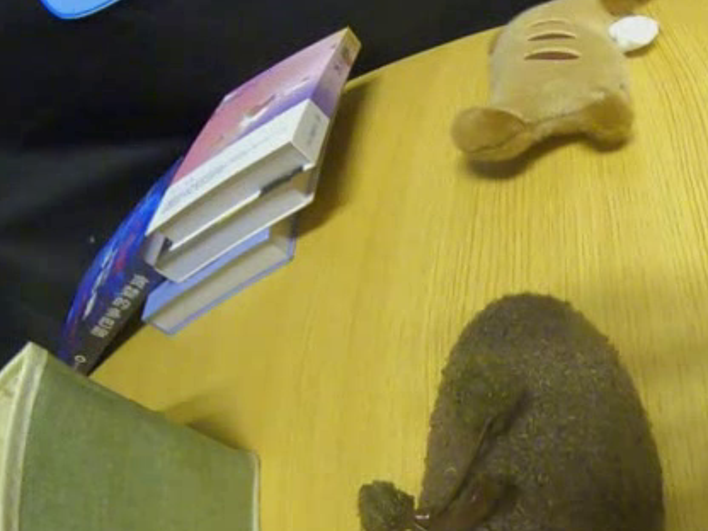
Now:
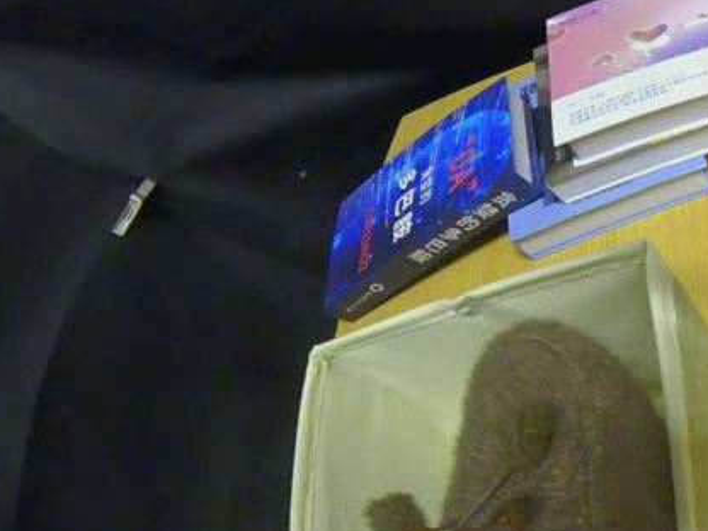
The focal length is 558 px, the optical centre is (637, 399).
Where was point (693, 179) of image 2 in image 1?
[266, 251]
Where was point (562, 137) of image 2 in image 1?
[153, 225]
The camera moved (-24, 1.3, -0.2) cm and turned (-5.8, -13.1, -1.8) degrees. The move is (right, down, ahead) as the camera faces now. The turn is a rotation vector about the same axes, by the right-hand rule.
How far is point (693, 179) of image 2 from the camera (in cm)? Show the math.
In image 1: (266, 251)
Lens distortion: too large to triangulate
Depth ~ 38.8 cm
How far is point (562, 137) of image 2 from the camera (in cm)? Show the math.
In image 1: (153, 225)
Lens distortion: too large to triangulate
Depth ~ 34.4 cm
